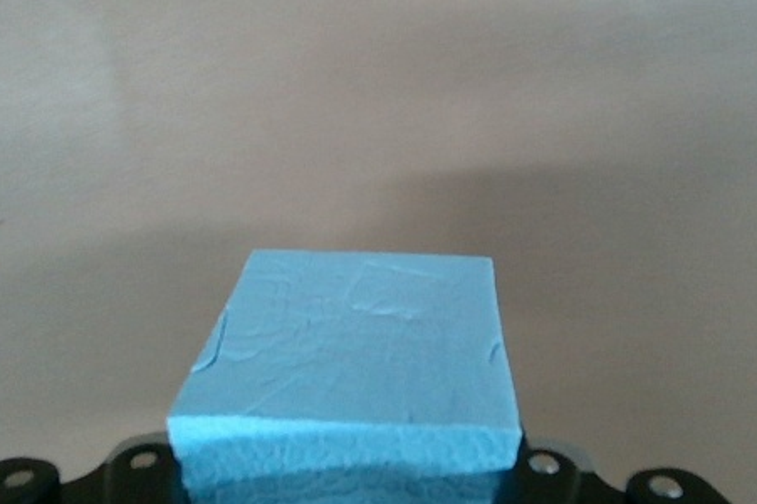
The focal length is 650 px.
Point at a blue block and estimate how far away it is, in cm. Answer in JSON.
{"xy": [343, 425], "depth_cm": 11.3}
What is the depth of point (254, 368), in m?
0.125
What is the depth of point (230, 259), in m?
0.273
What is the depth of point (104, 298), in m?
0.271
